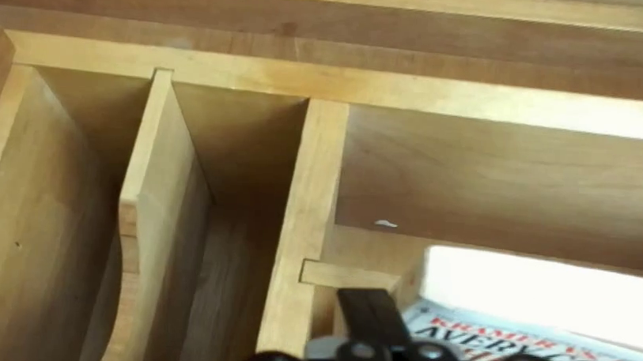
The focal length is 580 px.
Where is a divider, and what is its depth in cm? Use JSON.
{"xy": [308, 222], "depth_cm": 23.2}
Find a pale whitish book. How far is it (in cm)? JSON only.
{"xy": [504, 303], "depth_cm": 16.4}
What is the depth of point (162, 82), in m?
0.259
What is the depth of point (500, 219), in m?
0.326
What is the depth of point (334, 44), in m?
0.422
